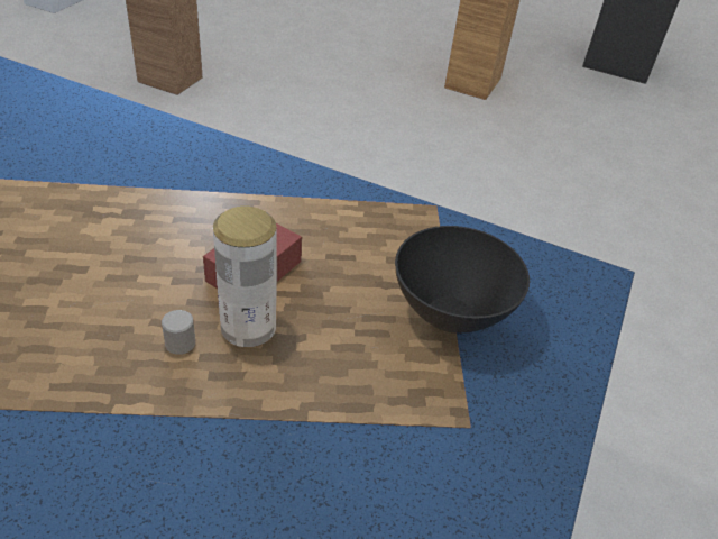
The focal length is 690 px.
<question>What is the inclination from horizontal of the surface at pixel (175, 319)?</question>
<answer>0°.</answer>
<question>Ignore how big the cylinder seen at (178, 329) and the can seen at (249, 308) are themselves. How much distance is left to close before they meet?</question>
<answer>25 mm.</answer>
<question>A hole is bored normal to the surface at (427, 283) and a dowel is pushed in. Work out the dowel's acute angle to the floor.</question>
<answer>41°.</answer>
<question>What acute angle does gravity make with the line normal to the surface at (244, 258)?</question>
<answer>90°.</answer>
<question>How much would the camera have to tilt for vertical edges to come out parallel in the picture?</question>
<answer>43°.</answer>
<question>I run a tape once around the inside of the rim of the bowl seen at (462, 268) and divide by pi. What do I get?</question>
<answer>126 mm.</answer>
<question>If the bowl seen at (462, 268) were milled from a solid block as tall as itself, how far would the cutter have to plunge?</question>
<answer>63 mm.</answer>
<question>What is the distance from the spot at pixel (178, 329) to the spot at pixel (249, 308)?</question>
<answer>68 mm.</answer>
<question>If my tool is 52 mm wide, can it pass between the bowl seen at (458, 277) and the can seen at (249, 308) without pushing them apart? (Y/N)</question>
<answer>Y.</answer>
